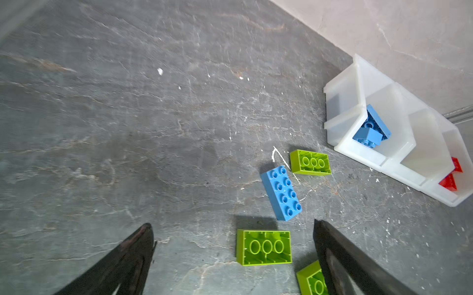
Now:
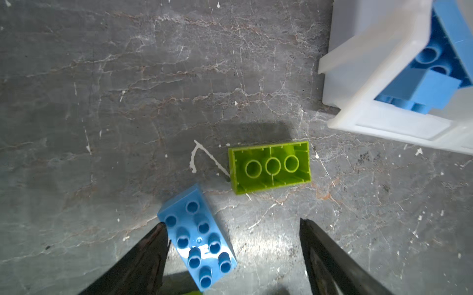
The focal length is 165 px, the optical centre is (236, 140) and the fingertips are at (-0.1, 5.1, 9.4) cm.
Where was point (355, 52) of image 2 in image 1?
[341, 119]
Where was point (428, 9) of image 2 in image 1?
[365, 107]
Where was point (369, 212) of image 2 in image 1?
[359, 209]
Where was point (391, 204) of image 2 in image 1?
[370, 207]
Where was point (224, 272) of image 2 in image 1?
[298, 210]
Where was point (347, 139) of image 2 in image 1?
[341, 164]
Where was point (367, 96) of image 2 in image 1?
[349, 137]
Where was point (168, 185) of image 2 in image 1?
[262, 165]
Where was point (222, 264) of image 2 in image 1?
[297, 205]
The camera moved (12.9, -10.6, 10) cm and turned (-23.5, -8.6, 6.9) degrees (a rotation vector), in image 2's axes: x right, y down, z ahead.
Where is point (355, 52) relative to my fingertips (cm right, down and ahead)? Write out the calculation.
Match in image 1: (341, 119)
Lens distortion: small
With the camera's turn undone = (341, 119) rotated by (23.5, 8.6, -6.9) degrees = (396, 13)
Shift in x = 396 - 355 = 41 px
Pixels from centre = 396 - 236 = 160 px
Depth = (focal length × move right - pixels from centre × move ahead) / shift = (165 × 12.9 - 160 × 10) / 41 = (2128.5 - 1600) / 41 = 528.5 / 41 = 12.9 cm
Right of the camera ≈ 9.3 cm
Down from the camera ≈ -6.4 cm
From the fingertips = (right, down, depth) - fingertips = (9.3, -6.4, 12.9) - (-0.1, 5.1, 9.4) = (9.4, -11.5, 3.5) cm
Between the fingers? no
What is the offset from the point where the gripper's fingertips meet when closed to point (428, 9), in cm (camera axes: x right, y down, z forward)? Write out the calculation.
Match in image 1: (365, 107)
Lens distortion: small
With the camera's turn undone = (365, 107) rotated by (23.5, 8.6, -6.9) degrees = (440, -15)
Shift in y = -15 - 9 = -24 px
Pixels from centre = -15 - 140 = -155 px
Depth = (focal length × move down - pixels from centre × move ahead) / shift = (165 × (-10.6) - (-155) × 10) / (-24) = (-1749 - (-1550)) / (-24) = -199 / (-24) = 8.3 cm
Right of the camera ≈ 9.8 cm
Down from the camera ≈ -6.2 cm
From the fingertips = (right, down, depth) - fingertips = (9.8, -6.2, 8.3) - (-0.1, 5.1, 9.4) = (9.9, -11.3, -1.1) cm
Between the fingers? no
